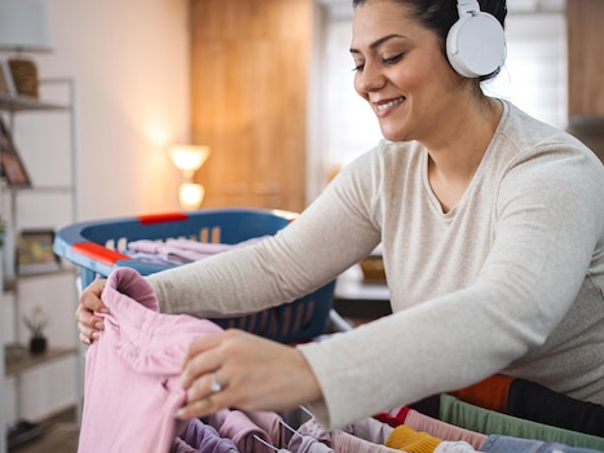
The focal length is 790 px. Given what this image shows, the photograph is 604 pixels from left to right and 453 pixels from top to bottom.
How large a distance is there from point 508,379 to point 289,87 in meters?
4.79

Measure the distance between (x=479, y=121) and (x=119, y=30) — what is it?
417 centimetres

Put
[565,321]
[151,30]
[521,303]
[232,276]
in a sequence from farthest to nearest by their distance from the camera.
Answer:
[151,30] → [232,276] → [565,321] → [521,303]

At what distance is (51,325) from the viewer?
4.16 meters

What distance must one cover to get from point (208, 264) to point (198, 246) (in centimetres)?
57

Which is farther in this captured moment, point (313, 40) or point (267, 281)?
point (313, 40)

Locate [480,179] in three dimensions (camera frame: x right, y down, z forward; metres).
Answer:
(0.25, -0.07, 1.09)

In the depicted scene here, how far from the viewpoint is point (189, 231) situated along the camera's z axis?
91.1 inches

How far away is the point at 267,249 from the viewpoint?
1.33 m

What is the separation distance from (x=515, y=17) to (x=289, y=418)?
5.12m

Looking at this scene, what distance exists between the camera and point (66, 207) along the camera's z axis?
4.31 meters

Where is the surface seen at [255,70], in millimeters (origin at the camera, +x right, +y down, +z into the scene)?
(-339, -1137, 5757)

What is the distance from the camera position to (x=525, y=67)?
18.7 feet

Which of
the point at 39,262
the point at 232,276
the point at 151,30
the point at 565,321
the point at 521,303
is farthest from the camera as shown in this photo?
the point at 151,30

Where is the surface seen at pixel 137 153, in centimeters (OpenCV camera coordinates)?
(-106, -47, 517)

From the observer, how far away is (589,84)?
5.28m

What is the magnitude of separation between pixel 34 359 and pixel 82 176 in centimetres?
133

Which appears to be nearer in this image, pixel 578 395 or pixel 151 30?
pixel 578 395

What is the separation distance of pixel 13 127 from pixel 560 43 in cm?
382

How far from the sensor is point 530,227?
2.84 feet

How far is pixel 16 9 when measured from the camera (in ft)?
11.1

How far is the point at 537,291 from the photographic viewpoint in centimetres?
80
